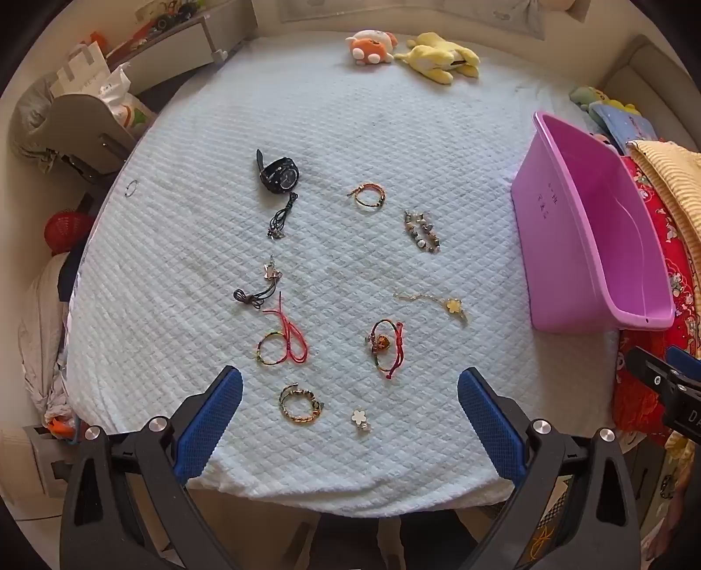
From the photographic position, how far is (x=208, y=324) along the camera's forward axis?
377mm

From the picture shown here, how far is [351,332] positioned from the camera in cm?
37.0

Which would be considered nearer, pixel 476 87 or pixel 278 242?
pixel 278 242

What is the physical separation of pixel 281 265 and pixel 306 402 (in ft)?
0.676

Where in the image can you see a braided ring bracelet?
(300, 403)

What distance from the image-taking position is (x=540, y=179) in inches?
12.37

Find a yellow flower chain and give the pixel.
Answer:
(451,304)

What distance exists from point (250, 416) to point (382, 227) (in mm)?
349

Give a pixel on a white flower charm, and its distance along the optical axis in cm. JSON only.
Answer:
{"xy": [359, 419], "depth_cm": 33.0}

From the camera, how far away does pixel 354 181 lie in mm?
447

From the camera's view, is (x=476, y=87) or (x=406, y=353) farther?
(x=476, y=87)

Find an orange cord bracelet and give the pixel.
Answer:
(369,195)

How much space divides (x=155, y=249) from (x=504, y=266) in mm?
642

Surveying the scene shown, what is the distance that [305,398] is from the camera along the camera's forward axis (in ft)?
1.129

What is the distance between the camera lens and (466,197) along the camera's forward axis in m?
0.438

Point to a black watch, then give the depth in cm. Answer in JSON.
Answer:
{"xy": [279, 175], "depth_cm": 41.5}

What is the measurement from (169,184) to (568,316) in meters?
0.778

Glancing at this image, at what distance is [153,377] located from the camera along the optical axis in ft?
1.145

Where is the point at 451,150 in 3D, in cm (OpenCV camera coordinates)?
(20.8, -29.4, 47.1)

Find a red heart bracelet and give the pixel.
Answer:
(384, 346)

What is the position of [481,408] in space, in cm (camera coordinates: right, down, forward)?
(5.1, 4.5, 9.0)

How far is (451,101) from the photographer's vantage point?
0.532m

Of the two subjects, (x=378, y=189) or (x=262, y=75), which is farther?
(x=262, y=75)
